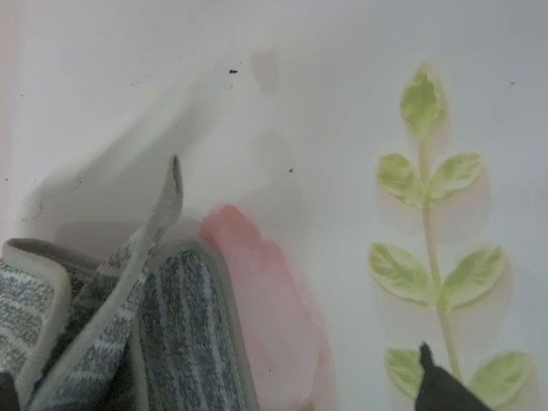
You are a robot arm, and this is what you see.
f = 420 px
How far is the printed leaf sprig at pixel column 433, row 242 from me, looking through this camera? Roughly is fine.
20 cm

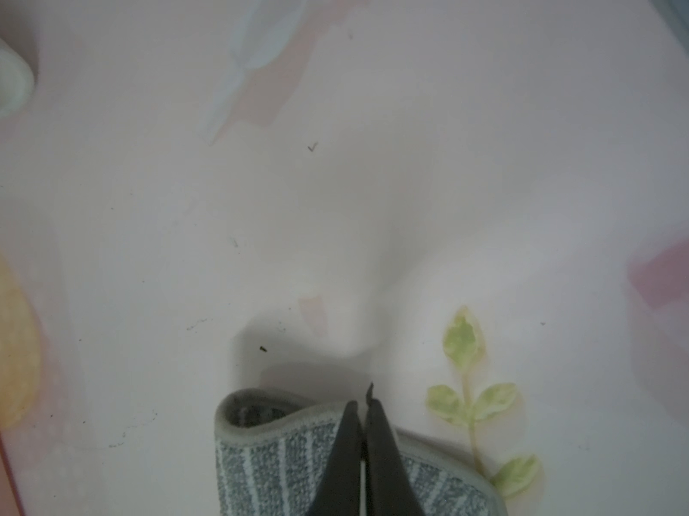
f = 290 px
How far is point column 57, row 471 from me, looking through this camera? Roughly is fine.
20 cm

